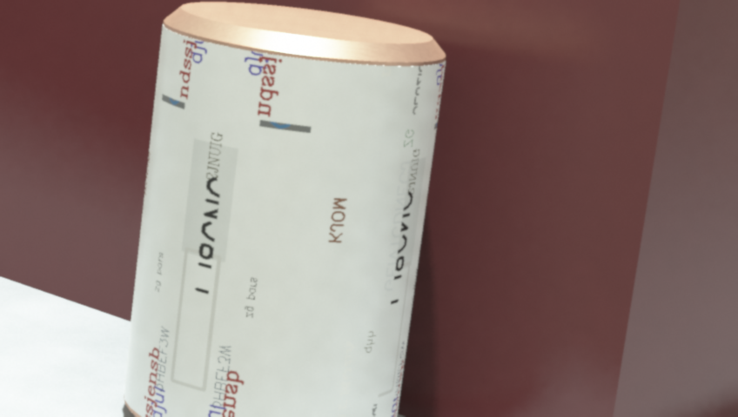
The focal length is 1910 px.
Looking through the camera, the can @ <281, 214> is about 47 centimeters away.
The camera is separated from the point at <722, 84> by 51 centimeters.
Relative to the camera, the point at <435, 314> sits at a depth of 53 centimeters.
As the crow flies, the can @ <281, 214> to the point at <479, 372> is 9 centimeters.
In camera coordinates, the point at <443, 407> has a depth of 53 centimeters.
Along the camera's viewing axis, the point at <711, 267> is 53 centimeters out.
The z-distance from the camera to the point at <591, 171> is 50 centimeters.
The distance from the camera to the point at <707, 367> is 54 centimeters.
